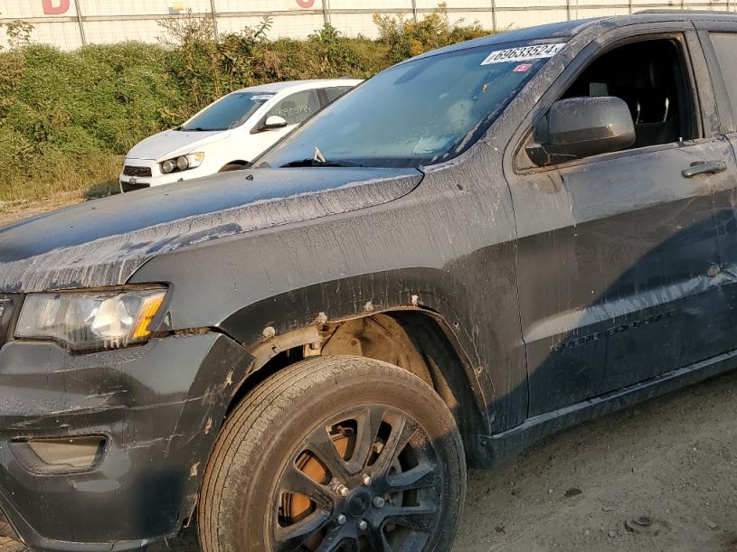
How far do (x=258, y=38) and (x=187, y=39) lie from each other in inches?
66.0

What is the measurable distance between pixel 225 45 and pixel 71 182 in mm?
6155

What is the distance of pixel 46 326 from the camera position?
234 centimetres

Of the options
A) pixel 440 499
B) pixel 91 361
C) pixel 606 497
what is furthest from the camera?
pixel 606 497

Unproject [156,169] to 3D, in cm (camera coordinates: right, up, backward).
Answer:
(-260, 131, -1084)

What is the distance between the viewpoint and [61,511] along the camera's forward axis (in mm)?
2306

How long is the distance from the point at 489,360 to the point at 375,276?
0.52 meters

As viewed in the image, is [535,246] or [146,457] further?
[535,246]

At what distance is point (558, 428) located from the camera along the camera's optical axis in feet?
10.0

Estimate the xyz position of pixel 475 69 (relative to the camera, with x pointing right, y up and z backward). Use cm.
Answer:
(44, 84, -346)

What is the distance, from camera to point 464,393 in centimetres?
287

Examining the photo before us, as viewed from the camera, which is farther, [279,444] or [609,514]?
[609,514]

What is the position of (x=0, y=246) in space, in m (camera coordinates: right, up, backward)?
(-1.10, 0.09, -2.67)

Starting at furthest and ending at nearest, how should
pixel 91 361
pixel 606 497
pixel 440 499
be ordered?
1. pixel 606 497
2. pixel 440 499
3. pixel 91 361

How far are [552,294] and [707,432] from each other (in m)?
1.48

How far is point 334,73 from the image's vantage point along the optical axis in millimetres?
22993

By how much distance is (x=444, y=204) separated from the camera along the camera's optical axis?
277 cm

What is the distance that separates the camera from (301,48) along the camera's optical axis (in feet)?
74.9

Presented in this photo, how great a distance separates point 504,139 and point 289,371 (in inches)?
44.1

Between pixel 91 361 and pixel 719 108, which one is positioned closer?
pixel 91 361

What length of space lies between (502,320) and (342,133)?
4.11ft

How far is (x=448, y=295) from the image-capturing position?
269cm

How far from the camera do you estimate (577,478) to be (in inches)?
139
